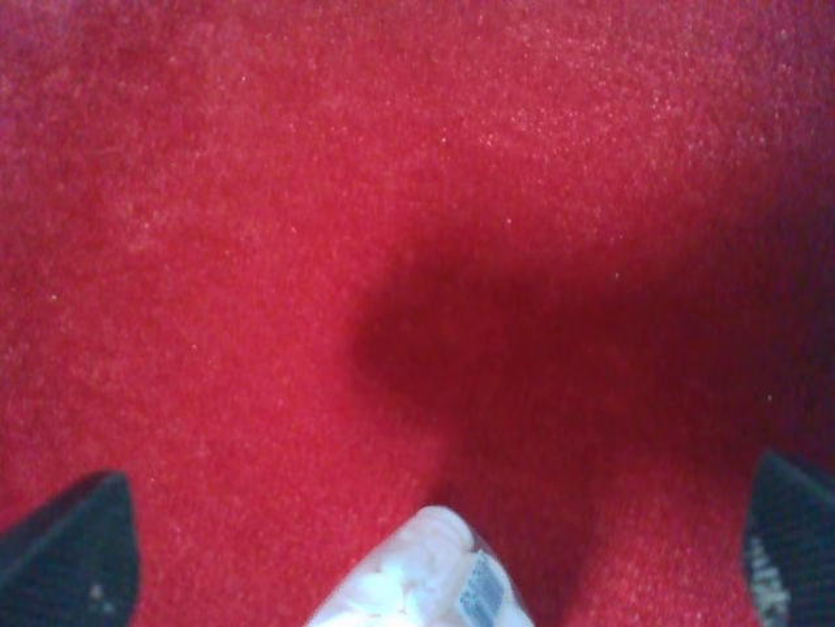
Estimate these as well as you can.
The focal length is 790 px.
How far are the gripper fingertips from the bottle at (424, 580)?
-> 1.1cm
